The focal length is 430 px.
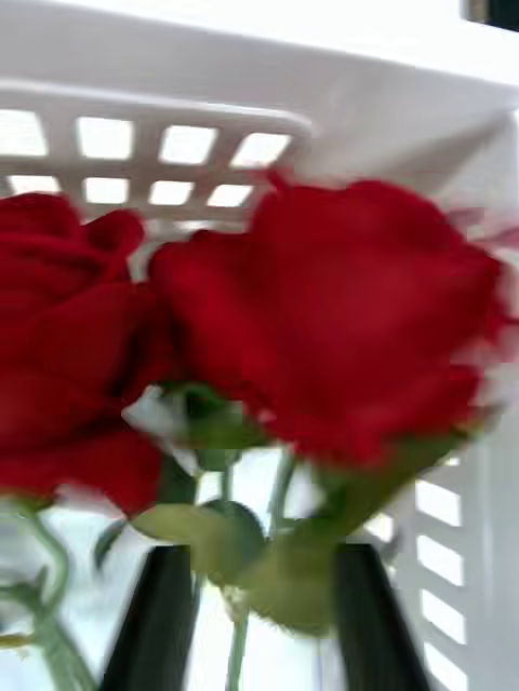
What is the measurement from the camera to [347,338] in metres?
0.098

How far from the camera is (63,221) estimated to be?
0.366 ft

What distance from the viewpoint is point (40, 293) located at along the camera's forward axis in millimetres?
101

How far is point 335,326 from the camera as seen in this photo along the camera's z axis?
0.319 feet
